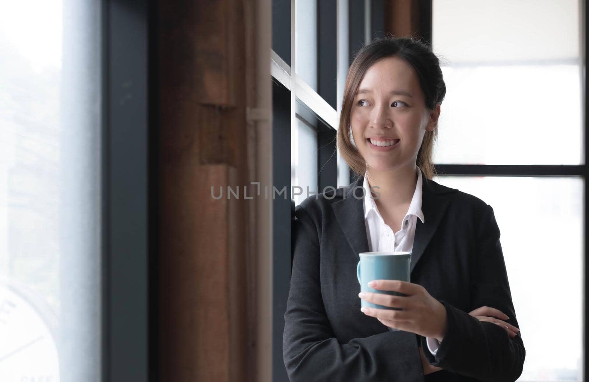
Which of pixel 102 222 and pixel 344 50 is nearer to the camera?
pixel 102 222

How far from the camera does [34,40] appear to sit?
564 mm

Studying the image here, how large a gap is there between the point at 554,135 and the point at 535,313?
1.01 meters

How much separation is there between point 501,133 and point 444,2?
84 centimetres

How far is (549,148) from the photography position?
278cm

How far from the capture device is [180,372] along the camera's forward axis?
23.5 inches

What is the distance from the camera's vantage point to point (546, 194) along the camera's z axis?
110 inches

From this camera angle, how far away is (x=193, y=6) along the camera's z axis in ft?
1.96

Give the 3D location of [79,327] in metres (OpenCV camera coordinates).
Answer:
(-0.26, 0.17, 0.60)

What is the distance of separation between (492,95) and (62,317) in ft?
8.95

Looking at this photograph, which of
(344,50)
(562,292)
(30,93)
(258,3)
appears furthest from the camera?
(562,292)

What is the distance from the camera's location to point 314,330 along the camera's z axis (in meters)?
1.01

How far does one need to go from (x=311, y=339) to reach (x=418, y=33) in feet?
7.55

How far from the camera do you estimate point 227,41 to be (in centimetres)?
60

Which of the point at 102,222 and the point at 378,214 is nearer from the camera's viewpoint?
the point at 102,222

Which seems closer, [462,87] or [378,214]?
[378,214]

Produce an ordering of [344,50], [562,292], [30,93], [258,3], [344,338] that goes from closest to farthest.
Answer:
[30,93]
[258,3]
[344,338]
[344,50]
[562,292]

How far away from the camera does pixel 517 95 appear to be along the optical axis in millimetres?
2803

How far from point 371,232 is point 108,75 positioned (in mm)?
704

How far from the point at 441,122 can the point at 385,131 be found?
1.92 m

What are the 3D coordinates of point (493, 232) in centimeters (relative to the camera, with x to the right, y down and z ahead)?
(46, 10, 113)

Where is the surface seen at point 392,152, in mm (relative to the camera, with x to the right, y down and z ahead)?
(221, -88, 1106)

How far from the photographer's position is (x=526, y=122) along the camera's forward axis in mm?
2787
